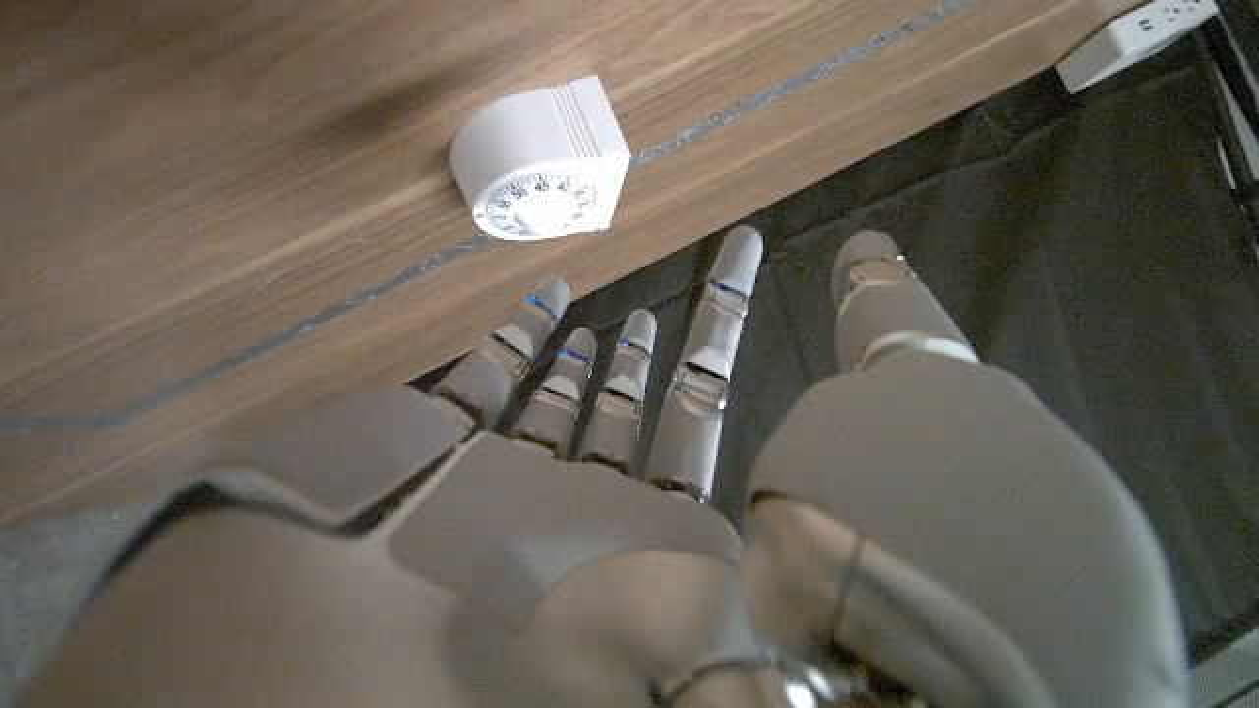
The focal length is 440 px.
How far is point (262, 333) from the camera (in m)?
0.312
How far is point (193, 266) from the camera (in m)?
0.225
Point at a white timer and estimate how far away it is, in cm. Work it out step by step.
Pixel: (539, 181)
Edge pixels: (459, 186), (627, 145)
Size in pixels = √((627 - 459)² + (186 - 145)²) = 173 px
Physical size ≈ 9.1 cm
Distance = focal length × physical size / size in pixels = 440 × 9.1 / 173 = 23.1 cm
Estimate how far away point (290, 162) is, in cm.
19.6
